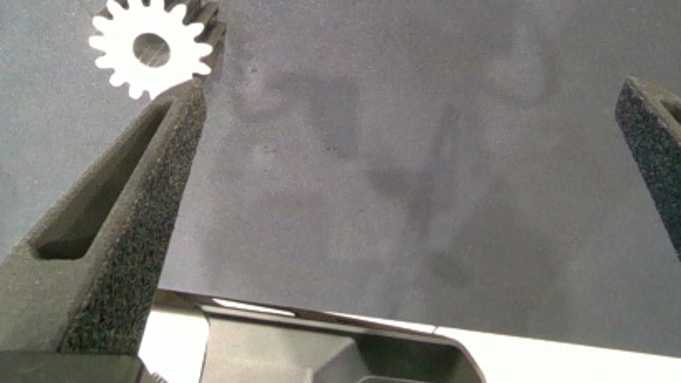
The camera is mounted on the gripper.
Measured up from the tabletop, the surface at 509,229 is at 0.0 cm.
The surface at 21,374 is 20.6 cm above the tabletop.
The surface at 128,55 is 3.1 cm above the tabletop.
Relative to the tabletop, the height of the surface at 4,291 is 19.3 cm.
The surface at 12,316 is 19.7 cm above the tabletop.
